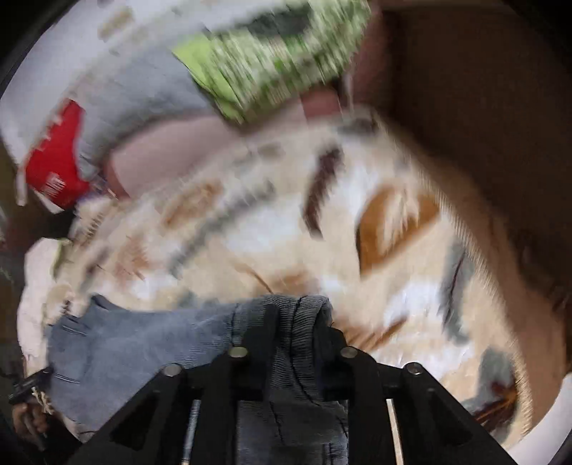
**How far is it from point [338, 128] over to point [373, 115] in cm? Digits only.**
11.9

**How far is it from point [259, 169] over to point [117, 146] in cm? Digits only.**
53.0

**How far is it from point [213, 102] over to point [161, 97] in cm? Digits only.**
15.2

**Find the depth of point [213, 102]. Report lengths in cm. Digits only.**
43.5

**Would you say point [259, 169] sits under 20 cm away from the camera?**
no

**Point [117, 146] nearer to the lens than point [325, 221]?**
no

